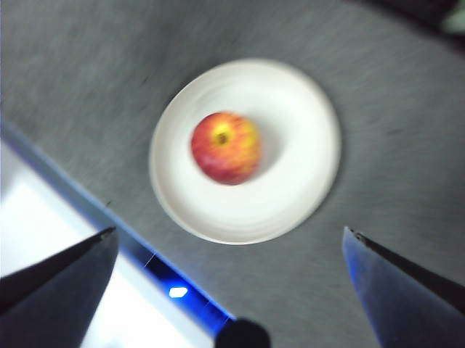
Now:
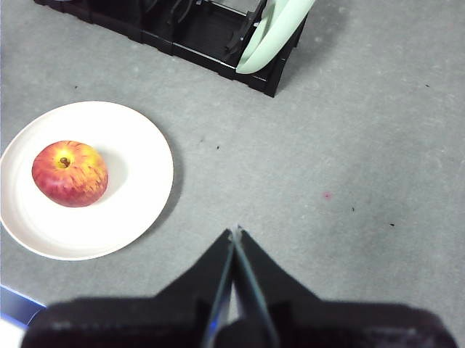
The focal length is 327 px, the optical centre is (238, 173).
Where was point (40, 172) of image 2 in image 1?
[198, 147]
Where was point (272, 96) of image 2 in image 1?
out of view
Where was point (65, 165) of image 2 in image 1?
[223, 143]
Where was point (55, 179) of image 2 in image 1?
[212, 157]
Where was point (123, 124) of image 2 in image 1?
[282, 90]
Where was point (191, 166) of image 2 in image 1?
[358, 152]
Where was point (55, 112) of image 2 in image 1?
[213, 72]
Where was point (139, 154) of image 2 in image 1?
[296, 130]
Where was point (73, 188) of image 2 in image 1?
[229, 171]
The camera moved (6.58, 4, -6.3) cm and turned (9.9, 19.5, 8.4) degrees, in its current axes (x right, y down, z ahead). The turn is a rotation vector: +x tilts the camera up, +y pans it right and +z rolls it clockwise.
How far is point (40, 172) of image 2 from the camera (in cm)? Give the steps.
In image 1: (198, 147)
Lens distortion: small
Without the rotation = (198, 147) rotated by (-9.9, -19.5, -8.4) degrees = (75, 220)
Shift in y = 220 − 172 = 48 px
Pixels from centre = 220 − 173 = 47 px
Depth = (focal length × move down − pixels from centre × move ahead) ÷ shift = (327 × 4 − 47 × (-6.3)) ÷ 48 = (1308 − (-296.1)) ÷ 48 = 1604.1 ÷ 48 = 33.4 cm
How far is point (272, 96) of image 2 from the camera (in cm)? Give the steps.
In image 1: out of view, so can't triangulate
Depth by eye ≈ 48.1 cm
